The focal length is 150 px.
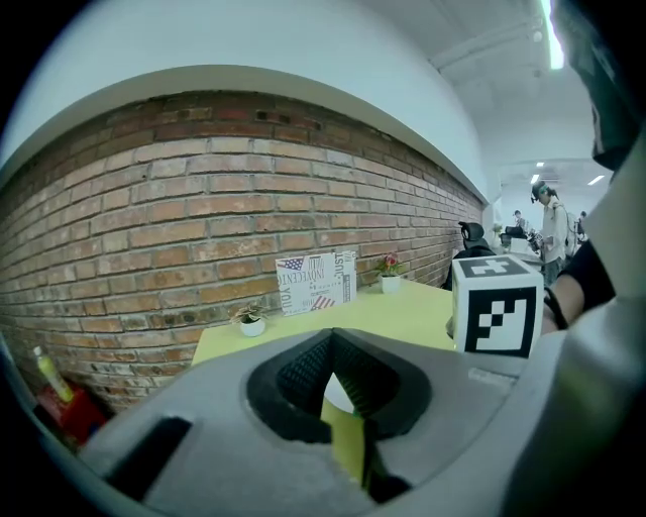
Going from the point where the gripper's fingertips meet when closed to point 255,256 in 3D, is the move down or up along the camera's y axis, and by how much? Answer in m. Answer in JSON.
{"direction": "up", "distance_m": 0.051}

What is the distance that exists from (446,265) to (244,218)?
1391 mm

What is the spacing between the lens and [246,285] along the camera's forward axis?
401 mm

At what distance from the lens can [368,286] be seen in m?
0.63

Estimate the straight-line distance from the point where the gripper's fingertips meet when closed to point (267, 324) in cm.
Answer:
35.3

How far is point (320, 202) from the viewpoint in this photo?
1.594 feet

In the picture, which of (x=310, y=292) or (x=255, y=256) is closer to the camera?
(x=255, y=256)

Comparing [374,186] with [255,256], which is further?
[374,186]

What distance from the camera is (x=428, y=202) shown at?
0.83 m

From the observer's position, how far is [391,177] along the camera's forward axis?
64.0 cm

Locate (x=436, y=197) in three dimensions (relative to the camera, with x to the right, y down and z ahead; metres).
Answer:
(0.752, -0.406, 0.885)

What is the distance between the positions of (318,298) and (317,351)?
385 millimetres

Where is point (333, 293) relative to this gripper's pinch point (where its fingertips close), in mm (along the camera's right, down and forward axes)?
(11, 67, 372)

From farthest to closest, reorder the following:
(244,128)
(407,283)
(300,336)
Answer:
(407,283) > (244,128) > (300,336)

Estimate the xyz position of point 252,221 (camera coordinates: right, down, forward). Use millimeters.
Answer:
(-208, -96, 393)

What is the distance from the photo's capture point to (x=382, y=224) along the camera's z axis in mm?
633

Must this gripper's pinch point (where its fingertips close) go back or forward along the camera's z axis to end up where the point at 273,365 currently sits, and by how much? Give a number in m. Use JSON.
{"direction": "back", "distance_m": 0.048}

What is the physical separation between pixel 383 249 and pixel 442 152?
69.4 centimetres

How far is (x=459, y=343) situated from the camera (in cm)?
7.9

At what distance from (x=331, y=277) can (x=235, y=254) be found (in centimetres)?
28.8

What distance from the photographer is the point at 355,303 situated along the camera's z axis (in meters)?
0.50

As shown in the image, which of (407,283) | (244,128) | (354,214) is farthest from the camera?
(407,283)

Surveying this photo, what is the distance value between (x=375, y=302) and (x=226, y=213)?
1.726 feet

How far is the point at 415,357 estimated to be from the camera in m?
0.06

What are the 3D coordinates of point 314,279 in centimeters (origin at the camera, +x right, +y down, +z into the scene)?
(-4.0, 6.9, 45.0)

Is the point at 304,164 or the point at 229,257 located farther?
the point at 304,164

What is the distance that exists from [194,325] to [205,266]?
182mm
